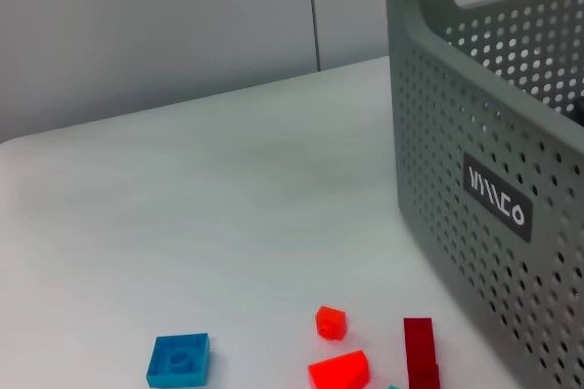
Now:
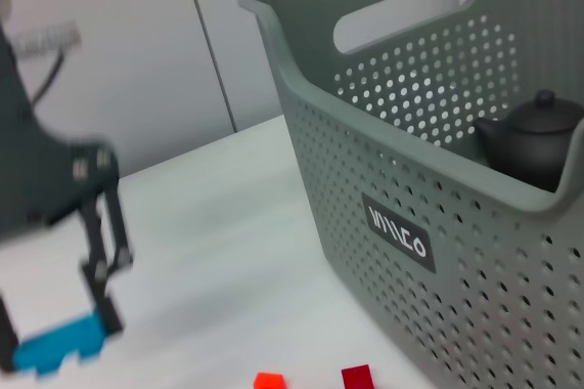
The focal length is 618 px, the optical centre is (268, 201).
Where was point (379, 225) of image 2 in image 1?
[477, 187]
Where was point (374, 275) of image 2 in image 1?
[456, 235]
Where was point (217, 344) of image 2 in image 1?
[282, 272]
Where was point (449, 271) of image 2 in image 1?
[545, 243]
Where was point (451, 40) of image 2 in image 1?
[572, 11]
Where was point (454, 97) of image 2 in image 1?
[560, 71]
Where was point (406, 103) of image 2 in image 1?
[511, 69]
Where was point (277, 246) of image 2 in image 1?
[350, 190]
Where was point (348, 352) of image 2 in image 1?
[410, 303]
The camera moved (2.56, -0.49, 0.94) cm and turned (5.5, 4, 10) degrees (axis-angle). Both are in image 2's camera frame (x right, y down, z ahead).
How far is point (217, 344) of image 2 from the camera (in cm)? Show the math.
Same point in image 1: (282, 272)
Lens distortion: small
With the camera's turn undone = (282, 272) rotated by (-5.5, -4, -10) degrees = (256, 333)
Disparity in x = 256 - 217 = 39 px
Pixels from centre = 256 - 268 = -12 px
Depth = (focal length × move right - pixels from centre × move ahead) / disparity = (618 × 2.56 - (-12) × 0.94) / 39 = (1582.08 - (-11.28)) / 39 = 1593.36 / 39 = 40.9 cm
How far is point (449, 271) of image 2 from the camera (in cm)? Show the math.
Same point in image 1: (545, 243)
Lens distortion: small
With the camera's turn undone = (545, 243) rotated by (-5.5, -4, -10) degrees = (505, 257)
Disparity in x = 505 - 449 = 56 px
Pixels from centre = 505 - 268 = 237 px
Depth = (focal length × move right - pixels from centre × move ahead) / disparity = (618 × 2.56 - 237 × 0.94) / 56 = (1582.08 - 222.78) / 56 = 1359.3 / 56 = 24.3 cm
